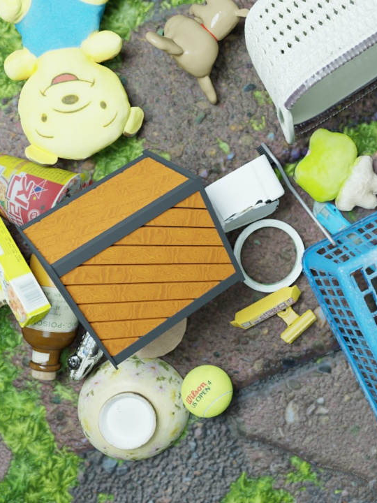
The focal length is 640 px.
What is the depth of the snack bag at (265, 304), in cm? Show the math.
Opposite edges: (234, 325), (299, 289)
Real span ≈ 9.7 cm
Span in pixels = √((299 − 234)² + (325 − 289)²) = 74 px
Distance = focal length × real span / span in pixels = 640 × 9.7 / 74 = 83.9 cm
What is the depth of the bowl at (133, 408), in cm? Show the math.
Opposite edges: (78, 413), (189, 413)
Real span ≈ 14.2 cm
Span in pixels = 189 − 78 = 111 px
Distance = focal length × real span / span in pixels = 640 × 14.2 / 111 = 81.9 cm
